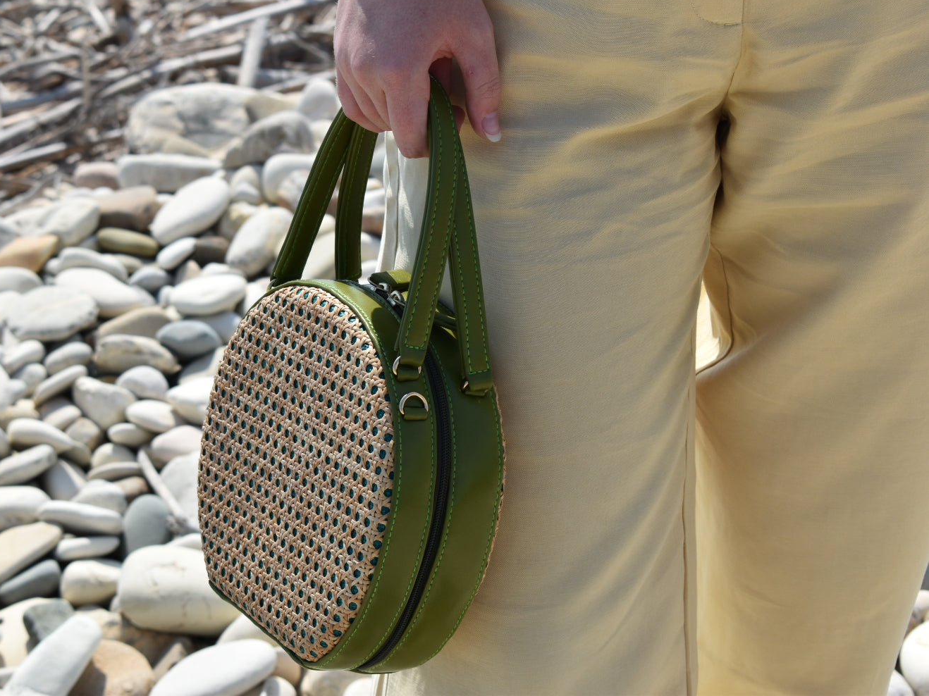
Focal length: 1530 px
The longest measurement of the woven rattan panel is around twenty centimetres.
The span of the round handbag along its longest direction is thirty-two centimetres.
